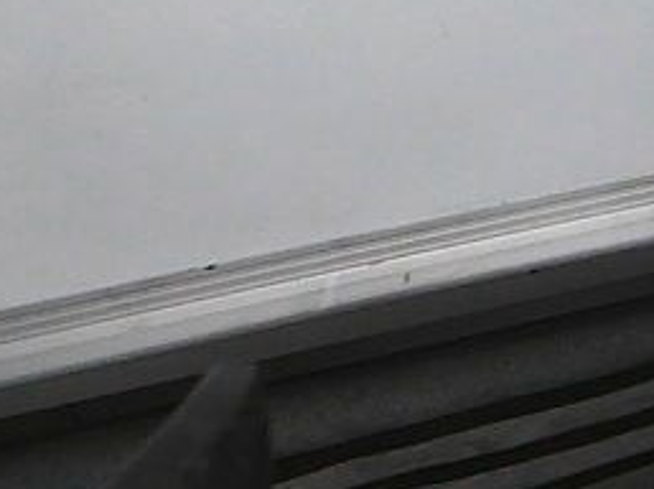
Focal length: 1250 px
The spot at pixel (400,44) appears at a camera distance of thirty centimetres.
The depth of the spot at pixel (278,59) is thirty centimetres.
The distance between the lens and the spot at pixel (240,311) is thirty-two centimetres.
